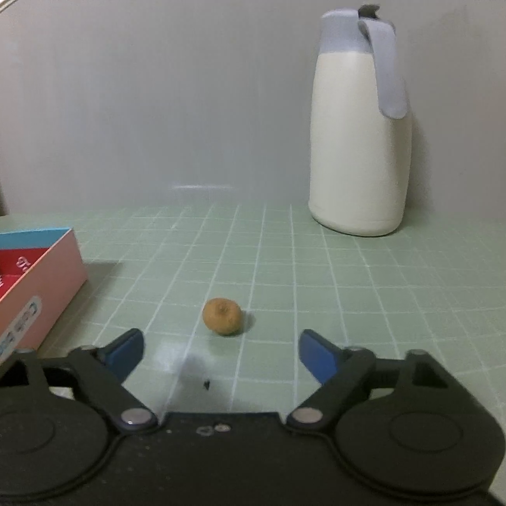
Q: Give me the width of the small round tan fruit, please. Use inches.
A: Looks like 1.1 inches.
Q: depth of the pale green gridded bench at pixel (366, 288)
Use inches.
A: Roughly 9.2 inches from the viewpoint.
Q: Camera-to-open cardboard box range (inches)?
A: 7.6 inches, roughly.
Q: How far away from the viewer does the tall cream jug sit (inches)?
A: Roughly 10.2 inches from the viewpoint.
